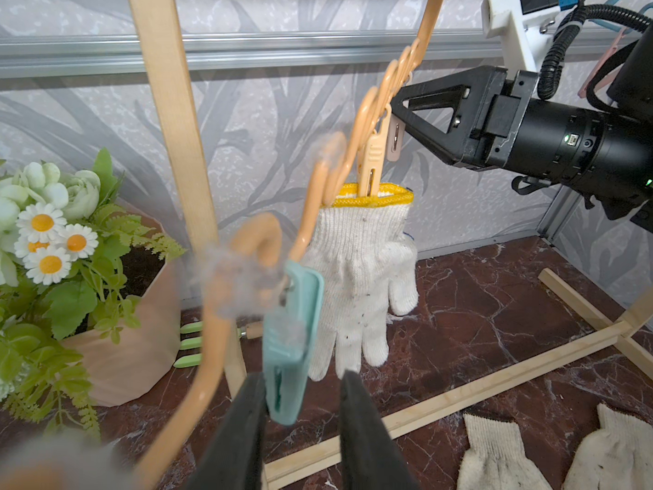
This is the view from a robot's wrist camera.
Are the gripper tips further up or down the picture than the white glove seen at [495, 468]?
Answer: up
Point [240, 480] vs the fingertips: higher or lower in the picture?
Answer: lower
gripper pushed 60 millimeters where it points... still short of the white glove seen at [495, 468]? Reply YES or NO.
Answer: YES
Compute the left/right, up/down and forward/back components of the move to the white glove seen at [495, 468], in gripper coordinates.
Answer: right by 234 millimeters / down by 339 millimeters / forward by 141 millimeters
